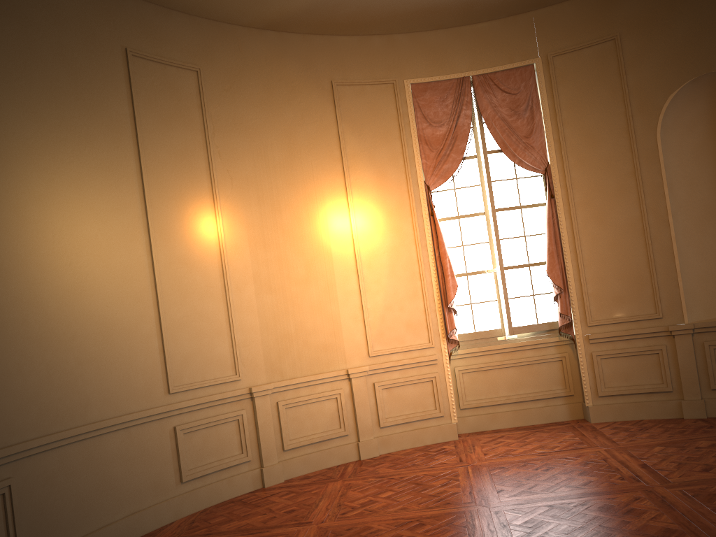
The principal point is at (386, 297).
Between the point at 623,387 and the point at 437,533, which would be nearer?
the point at 437,533

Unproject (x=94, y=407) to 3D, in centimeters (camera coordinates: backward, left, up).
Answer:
(-435, 205, -78)

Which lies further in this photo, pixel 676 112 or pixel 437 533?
pixel 676 112

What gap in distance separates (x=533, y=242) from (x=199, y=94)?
361cm

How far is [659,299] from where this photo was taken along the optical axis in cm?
597

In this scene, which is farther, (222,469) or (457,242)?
(457,242)

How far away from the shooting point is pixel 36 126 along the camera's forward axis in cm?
423

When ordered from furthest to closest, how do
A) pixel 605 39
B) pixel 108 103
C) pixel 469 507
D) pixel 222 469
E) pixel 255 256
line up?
pixel 605 39
pixel 255 256
pixel 222 469
pixel 108 103
pixel 469 507

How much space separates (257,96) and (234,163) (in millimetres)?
747

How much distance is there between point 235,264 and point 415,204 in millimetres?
1978

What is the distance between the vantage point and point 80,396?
4249 mm

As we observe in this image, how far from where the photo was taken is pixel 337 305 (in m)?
6.11

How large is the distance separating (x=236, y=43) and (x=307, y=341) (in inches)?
114

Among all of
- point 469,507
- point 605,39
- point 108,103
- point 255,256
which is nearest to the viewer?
point 469,507

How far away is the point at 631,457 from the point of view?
189 inches

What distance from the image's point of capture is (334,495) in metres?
4.90

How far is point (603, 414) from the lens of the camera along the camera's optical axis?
6196 millimetres

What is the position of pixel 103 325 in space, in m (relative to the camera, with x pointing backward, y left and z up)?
(-4.51, 2.06, -0.21)

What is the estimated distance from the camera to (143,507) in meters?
4.61

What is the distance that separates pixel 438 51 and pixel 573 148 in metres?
1.75

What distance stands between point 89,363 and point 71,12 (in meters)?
2.63

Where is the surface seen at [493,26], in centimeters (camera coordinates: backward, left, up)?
(-648, -112, 283)

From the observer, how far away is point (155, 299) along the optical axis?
4949mm
